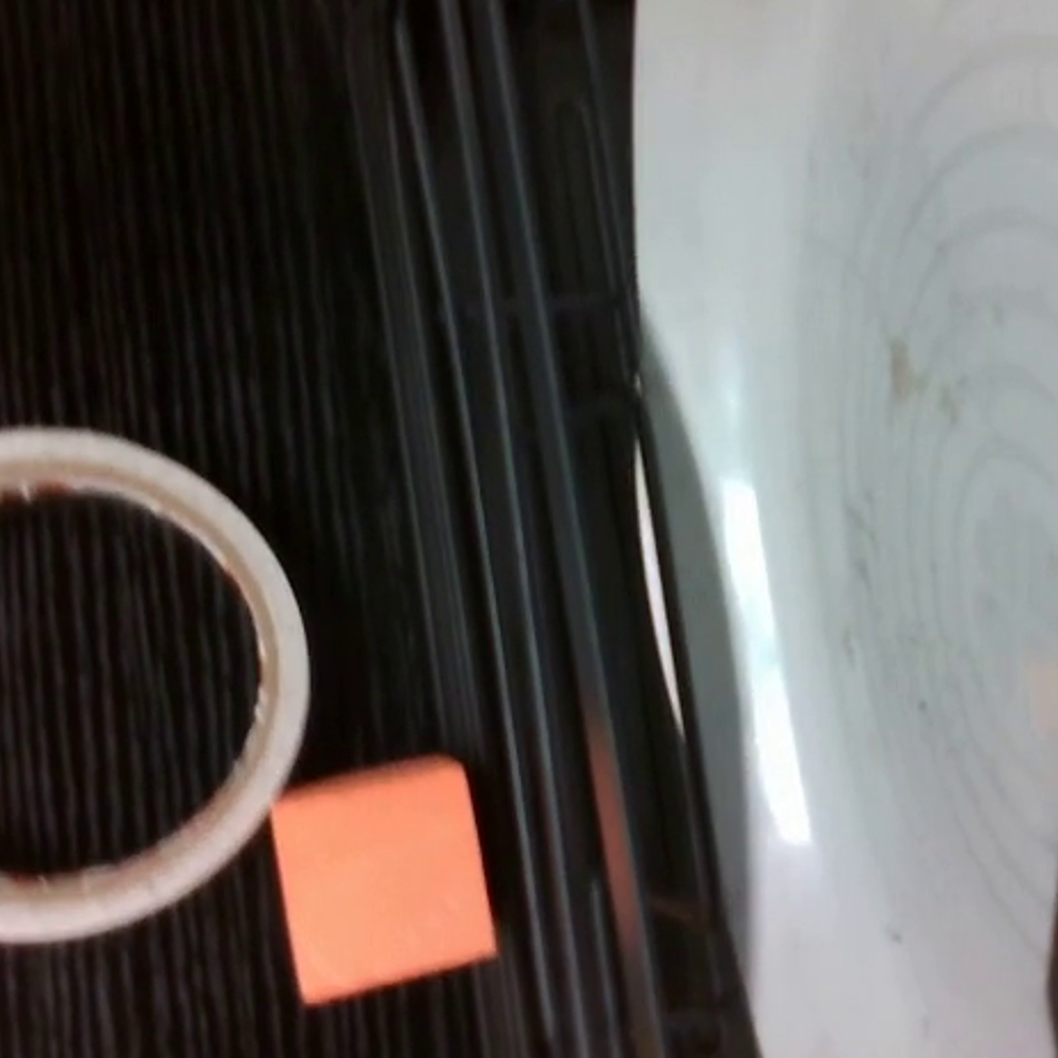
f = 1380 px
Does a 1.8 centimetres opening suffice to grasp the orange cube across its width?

no

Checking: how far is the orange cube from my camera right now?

26.3 centimetres

